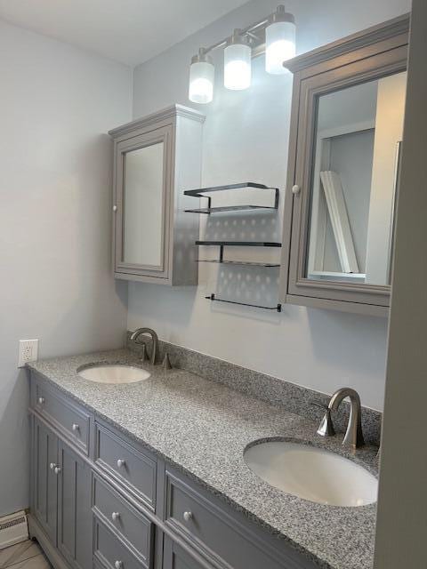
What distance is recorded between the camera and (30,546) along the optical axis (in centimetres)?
215

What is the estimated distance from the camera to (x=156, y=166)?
2072 mm

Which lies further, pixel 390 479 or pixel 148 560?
pixel 148 560

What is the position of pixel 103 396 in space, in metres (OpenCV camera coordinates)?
(-0.45, 0.46, 1.69)

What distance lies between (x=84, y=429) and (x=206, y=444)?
26.4 inches

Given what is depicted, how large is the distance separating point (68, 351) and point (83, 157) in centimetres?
109

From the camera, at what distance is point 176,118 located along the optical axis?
1.90m

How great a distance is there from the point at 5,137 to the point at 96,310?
3.34 feet

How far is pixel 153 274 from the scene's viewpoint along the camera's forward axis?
2.07 meters

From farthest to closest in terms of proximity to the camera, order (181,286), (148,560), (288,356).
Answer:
(181,286), (288,356), (148,560)

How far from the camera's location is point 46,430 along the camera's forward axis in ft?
6.63

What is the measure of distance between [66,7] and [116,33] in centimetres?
28

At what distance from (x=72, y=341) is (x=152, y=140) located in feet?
3.90

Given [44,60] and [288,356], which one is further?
[44,60]

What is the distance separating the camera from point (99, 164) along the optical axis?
238 centimetres

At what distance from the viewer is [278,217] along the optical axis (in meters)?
1.68

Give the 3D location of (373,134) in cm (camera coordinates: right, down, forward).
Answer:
(47, -44, 122)

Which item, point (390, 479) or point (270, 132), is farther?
point (270, 132)

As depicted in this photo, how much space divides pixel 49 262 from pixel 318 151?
155cm

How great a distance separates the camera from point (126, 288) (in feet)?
8.38

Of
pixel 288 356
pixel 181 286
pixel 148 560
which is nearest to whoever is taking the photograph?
pixel 148 560

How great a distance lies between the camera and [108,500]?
1.55 meters

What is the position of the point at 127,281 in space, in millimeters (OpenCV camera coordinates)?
(-528, -19, 2551)
